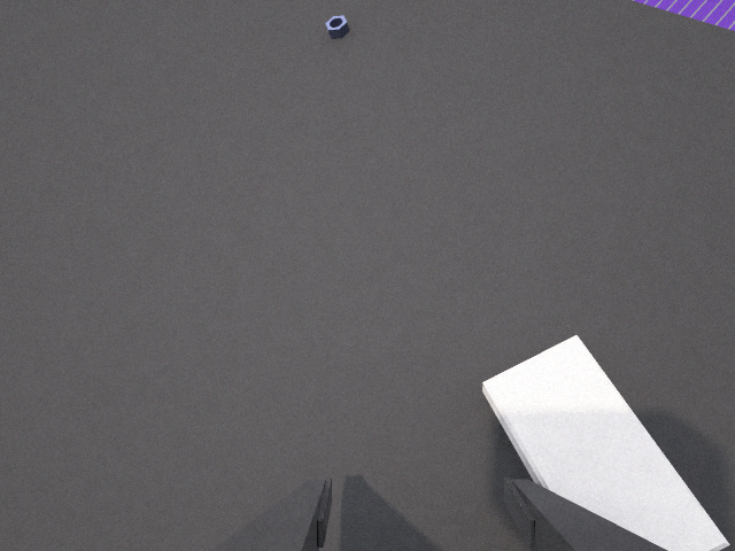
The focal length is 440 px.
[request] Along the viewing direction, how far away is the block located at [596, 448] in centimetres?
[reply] 10.6
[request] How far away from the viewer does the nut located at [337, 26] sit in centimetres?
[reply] 21.8
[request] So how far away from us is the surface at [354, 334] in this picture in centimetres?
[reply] 14.9
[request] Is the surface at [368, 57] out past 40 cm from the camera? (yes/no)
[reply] no
